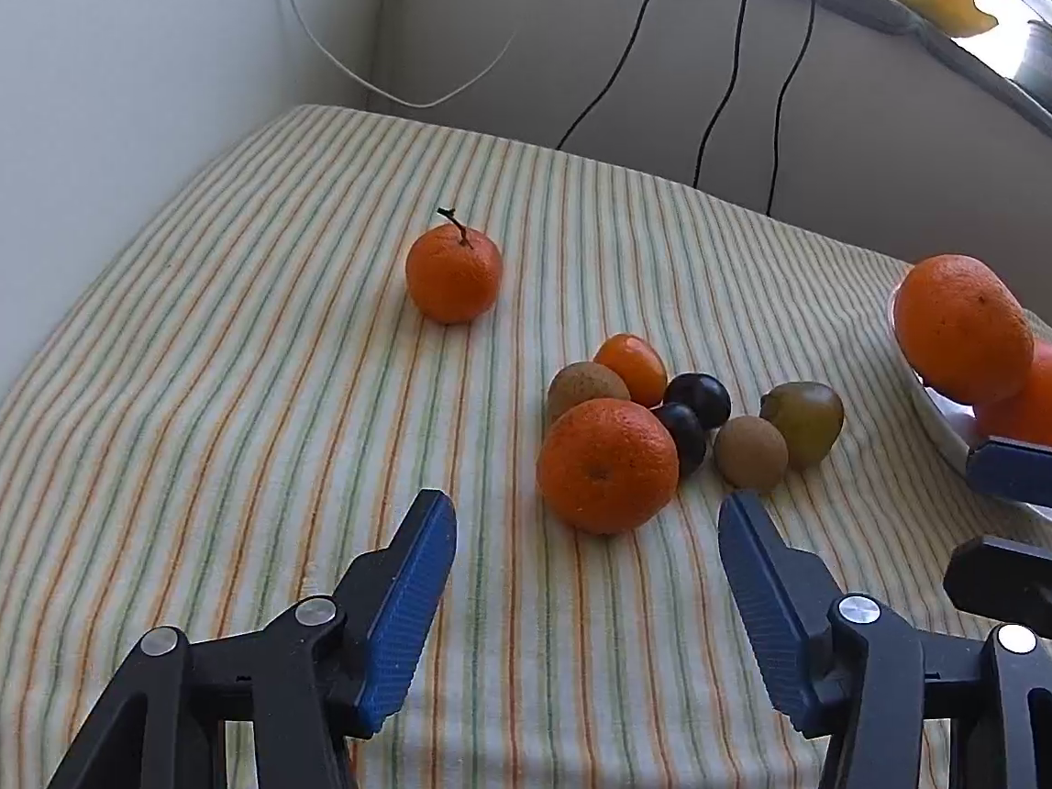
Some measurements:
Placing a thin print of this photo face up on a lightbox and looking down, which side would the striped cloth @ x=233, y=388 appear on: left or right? left
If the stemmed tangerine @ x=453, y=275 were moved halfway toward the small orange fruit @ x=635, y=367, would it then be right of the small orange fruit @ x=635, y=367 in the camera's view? no
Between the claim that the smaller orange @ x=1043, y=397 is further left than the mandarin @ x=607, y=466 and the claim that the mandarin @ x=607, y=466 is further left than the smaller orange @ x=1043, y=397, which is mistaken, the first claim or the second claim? the first claim
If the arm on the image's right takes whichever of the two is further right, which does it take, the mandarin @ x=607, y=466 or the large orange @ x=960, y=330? the large orange
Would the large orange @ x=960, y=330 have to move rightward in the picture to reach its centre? no
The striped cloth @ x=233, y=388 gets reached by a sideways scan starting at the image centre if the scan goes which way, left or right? left
